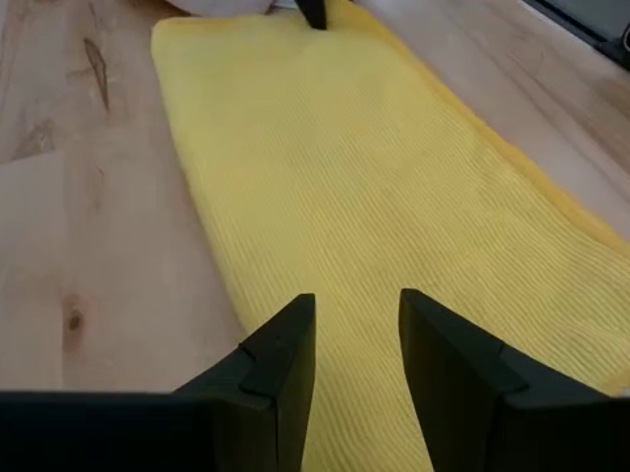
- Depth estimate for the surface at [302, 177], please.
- 8.1 in
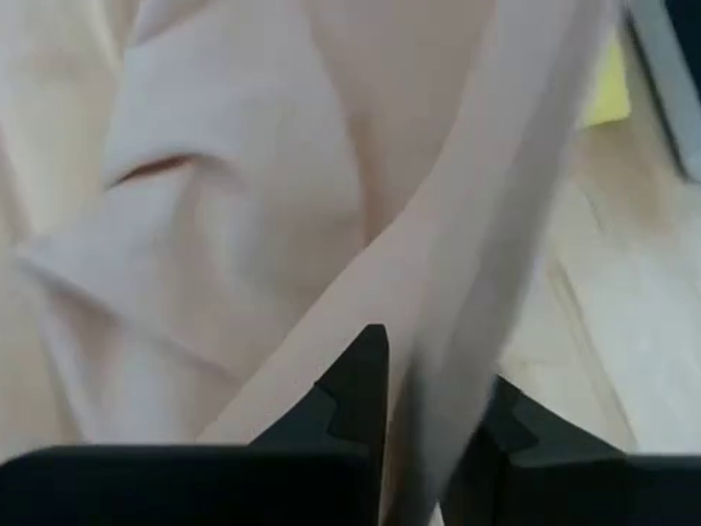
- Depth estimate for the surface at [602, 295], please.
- 9.6 in
